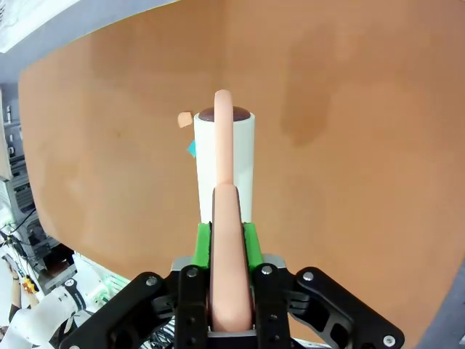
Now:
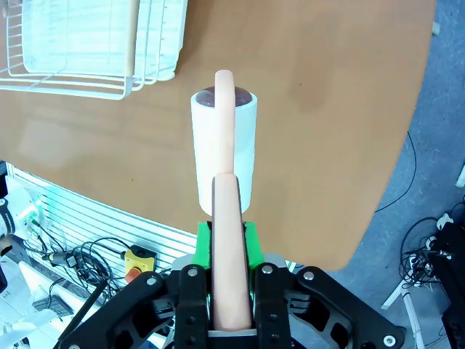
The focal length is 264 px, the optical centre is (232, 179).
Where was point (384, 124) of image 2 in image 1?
[454, 212]
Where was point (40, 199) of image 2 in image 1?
[109, 279]
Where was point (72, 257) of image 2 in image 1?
hidden
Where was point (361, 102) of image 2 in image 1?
[429, 194]
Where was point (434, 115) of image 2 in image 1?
out of view
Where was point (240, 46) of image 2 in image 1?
[287, 150]
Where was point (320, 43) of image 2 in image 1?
[377, 133]
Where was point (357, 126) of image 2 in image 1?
[425, 221]
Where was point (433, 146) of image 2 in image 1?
out of view
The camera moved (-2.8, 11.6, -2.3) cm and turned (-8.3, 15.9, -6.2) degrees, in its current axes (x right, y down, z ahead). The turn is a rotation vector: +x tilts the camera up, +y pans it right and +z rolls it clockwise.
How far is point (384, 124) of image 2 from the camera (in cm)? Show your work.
Same point in image 1: (454, 212)
Lens distortion: too large to triangulate
Estimated depth ≈ 36.8 cm
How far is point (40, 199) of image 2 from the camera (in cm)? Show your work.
Same point in image 1: (109, 279)
Lens distortion: too large to triangulate
Estimated depth ≈ 74.1 cm
